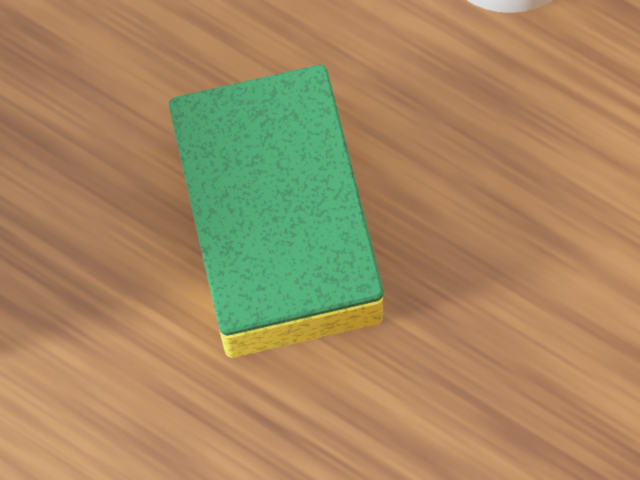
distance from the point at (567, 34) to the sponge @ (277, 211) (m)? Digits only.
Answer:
0.143
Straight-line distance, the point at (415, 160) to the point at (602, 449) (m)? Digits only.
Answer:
0.129
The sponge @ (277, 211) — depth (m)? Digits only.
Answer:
0.741
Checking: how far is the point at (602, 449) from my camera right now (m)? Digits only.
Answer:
0.750
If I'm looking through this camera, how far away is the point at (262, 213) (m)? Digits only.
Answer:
0.741
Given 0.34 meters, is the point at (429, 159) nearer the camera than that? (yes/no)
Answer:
No
